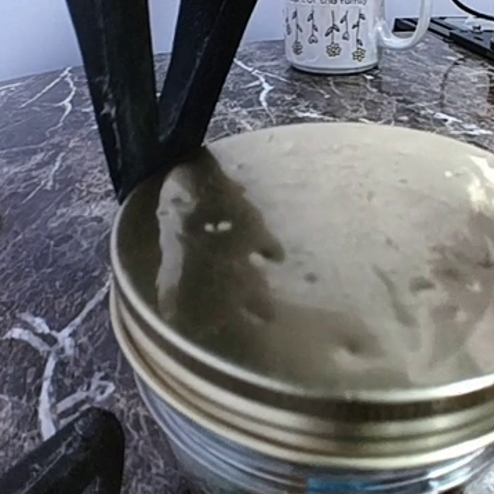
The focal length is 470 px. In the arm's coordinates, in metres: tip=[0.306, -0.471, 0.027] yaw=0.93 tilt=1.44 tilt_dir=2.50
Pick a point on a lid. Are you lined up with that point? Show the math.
Lid: pixel (349, 294)
Where the gripper would land if lowered straight down: (317, 436)
Gap right in the image ≈ 0.003 m
Gap up in the image ≈ -0.006 m (as if seen from straight overhead; perspective puts the point's pixel above the landing spot)
Image right, in the arm's axes = (cos(yaw), sin(yaw)) = (cos(0.93), sin(0.93)) = (0.598, 0.802)
Image up, in the arm's axes = (-sin(yaw), cos(yaw)) = (-0.802, 0.598)
Move = gap right × image right + gap up × image up = 0.003 × (0.598, 0.802) + (-0.006) × (-0.802, 0.598) = (0.007, -0.001) m
Target = tip + move = (0.306, -0.471) + (0.007, -0.001) = (0.313, -0.472) m
Length of the move = √(0.007² + (-0.001)²) = 0.007 m
Lined up (within 0.02 m)? 0.007 < 0.02, so yes
